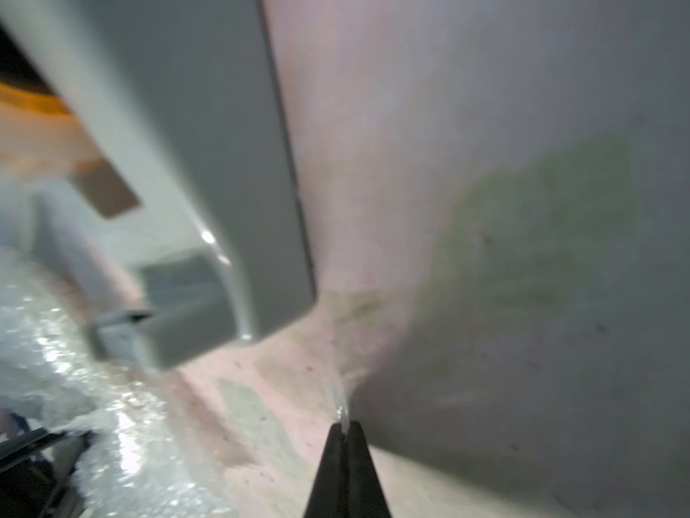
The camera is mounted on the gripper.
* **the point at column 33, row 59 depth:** 4.4 cm
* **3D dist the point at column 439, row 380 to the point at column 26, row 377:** 20.0 cm
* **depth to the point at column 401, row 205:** 6.6 cm
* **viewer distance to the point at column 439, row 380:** 7.9 cm
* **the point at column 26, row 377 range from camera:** 14.1 cm
